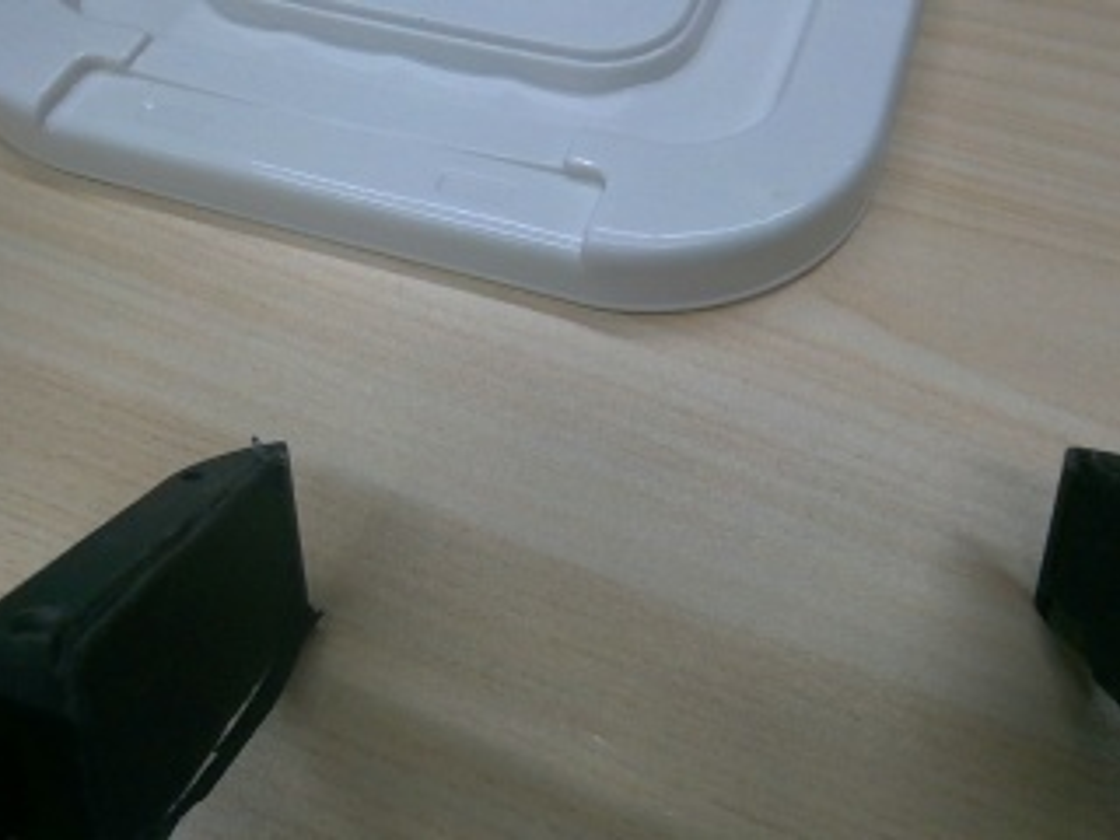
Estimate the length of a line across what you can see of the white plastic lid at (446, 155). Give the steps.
Physical size ≈ 13.9 cm
Edge pixels: (36, 155), (880, 155)
Apparent size = 880 − 36 = 844 px
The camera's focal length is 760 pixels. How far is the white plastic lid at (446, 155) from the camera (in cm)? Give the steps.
Depth = focal length × physical size ÷ apparent size = 760 × 13.9 ÷ 844 = 12.5 cm
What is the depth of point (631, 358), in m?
0.113
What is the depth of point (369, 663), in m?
0.094
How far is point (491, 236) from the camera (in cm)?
11.2
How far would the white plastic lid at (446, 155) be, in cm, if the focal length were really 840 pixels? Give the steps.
Depth = focal length × physical size ÷ apparent size = 840 × 13.9 ÷ 844 = 13.8 cm
